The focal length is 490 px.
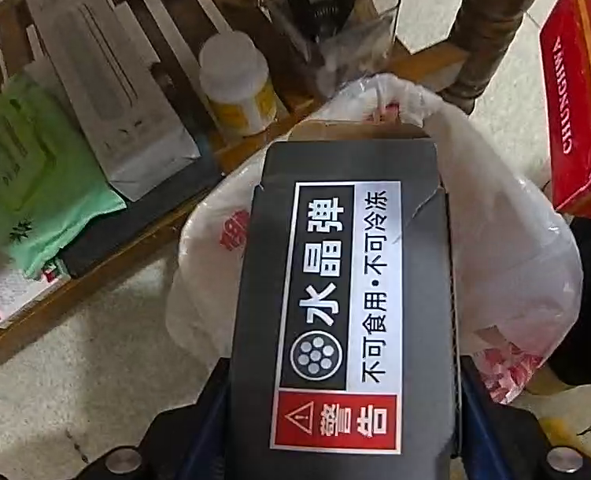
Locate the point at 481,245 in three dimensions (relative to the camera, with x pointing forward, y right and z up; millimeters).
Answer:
(359, 145, -4)

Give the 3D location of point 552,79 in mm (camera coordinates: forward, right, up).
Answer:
(99, 61, 39)

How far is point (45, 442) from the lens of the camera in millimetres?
503

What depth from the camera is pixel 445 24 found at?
0.594 metres

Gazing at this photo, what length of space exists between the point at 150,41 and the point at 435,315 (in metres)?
0.407

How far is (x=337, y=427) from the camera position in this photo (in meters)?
0.095

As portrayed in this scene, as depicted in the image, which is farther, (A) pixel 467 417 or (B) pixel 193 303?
(B) pixel 193 303

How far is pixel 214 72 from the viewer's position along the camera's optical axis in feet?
1.000

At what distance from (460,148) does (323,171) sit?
0.759ft

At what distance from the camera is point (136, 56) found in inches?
13.10

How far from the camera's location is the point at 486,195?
12.86 inches

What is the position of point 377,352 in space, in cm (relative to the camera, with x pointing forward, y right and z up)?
(10.1, 1.7, -2.4)

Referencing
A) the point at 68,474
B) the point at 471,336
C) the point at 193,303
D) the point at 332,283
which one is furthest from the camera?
the point at 68,474

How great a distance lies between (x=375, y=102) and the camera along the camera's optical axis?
1.103ft

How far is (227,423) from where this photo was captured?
0.325 feet

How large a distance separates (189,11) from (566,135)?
41.9cm

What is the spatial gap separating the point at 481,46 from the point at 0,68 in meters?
0.480

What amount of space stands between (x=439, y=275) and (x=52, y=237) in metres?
0.295

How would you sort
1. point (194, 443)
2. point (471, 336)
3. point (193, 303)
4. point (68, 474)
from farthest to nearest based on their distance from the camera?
point (68, 474) > point (471, 336) > point (193, 303) > point (194, 443)

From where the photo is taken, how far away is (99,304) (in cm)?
53.4

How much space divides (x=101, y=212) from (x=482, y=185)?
27.4 centimetres

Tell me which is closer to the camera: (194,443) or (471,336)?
(194,443)

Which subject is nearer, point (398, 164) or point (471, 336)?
point (398, 164)
